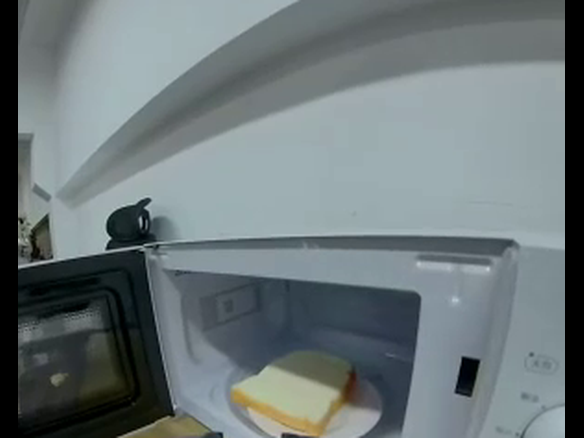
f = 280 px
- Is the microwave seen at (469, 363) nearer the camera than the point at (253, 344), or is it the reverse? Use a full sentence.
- Checking the microwave seen at (469, 363) against the point at (253, 344), the one with less depth is the microwave seen at (469, 363).
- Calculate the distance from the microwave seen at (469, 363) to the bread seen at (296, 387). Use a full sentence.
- The straight-line distance between the microwave seen at (469, 363) and the bread seen at (296, 387) is 202 millimeters.
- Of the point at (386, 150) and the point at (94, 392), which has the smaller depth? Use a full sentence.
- In the comparison between the point at (386, 150) and the point at (94, 392), the closer to the camera is the point at (94, 392).
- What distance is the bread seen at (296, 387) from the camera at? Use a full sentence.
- Along the camera's viewing axis, the bread seen at (296, 387) is 270 millimeters out.
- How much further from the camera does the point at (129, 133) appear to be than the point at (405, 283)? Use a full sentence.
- With the point at (405, 283) set to zero depth, the point at (129, 133) sits at 1043 millimeters.
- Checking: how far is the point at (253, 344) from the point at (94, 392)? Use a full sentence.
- A string stretched from the point at (253, 344) to the point at (94, 392) would measure 266 millimeters.
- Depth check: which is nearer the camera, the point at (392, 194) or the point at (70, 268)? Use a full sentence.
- Looking at the point at (392, 194) and the point at (70, 268), the camera sits closer to the point at (70, 268).
